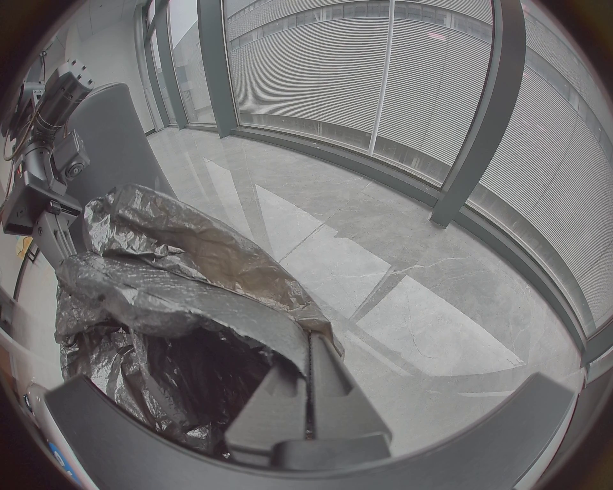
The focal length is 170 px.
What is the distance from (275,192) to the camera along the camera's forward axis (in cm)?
56.7

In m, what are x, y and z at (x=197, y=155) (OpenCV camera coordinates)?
(-0.706, -0.579, 0.871)

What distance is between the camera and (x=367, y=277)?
0.366 meters

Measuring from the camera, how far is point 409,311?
31.0cm

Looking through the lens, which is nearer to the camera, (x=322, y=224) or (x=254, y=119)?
(x=322, y=224)

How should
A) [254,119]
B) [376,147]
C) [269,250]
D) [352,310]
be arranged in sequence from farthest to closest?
[254,119] > [376,147] > [269,250] > [352,310]

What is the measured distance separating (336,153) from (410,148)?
31.5 cm

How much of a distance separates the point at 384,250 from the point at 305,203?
0.933 ft

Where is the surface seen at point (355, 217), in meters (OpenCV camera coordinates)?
(0.152, -0.086, 0.490)

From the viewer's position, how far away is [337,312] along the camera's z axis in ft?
1.046

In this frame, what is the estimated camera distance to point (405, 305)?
0.320m

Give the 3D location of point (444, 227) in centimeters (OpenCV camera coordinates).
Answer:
(47.5, -6.1, 46.0)

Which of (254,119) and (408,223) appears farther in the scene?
(254,119)

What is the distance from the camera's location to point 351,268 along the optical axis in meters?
0.381

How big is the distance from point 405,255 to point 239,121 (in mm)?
1416

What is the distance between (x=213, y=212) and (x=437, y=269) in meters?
0.708

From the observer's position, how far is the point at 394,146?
543mm

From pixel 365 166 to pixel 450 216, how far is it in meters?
0.375

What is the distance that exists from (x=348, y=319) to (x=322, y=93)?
2.828 feet

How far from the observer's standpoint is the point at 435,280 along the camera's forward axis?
35.2 cm

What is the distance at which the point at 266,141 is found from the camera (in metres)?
0.889

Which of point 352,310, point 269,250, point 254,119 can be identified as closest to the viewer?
point 352,310

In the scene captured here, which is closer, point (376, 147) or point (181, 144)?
point (376, 147)
